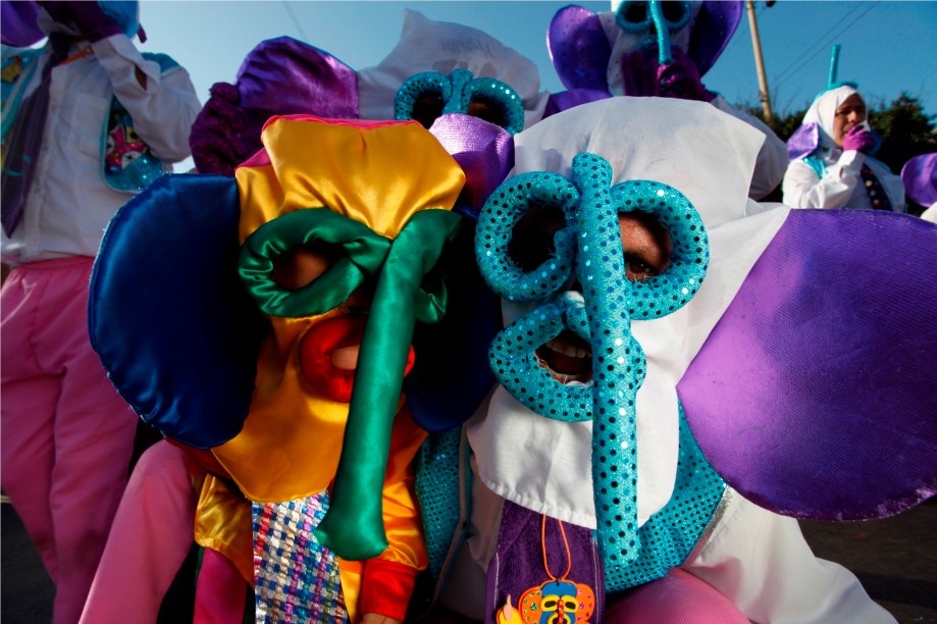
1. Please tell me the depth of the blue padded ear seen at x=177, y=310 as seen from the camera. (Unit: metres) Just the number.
0.54
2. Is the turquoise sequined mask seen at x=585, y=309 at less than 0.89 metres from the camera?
Yes.
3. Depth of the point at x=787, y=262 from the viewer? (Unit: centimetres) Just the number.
55
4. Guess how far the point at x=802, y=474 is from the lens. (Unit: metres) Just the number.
0.54
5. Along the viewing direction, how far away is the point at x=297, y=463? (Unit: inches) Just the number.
23
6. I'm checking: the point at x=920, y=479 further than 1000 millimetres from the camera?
No.
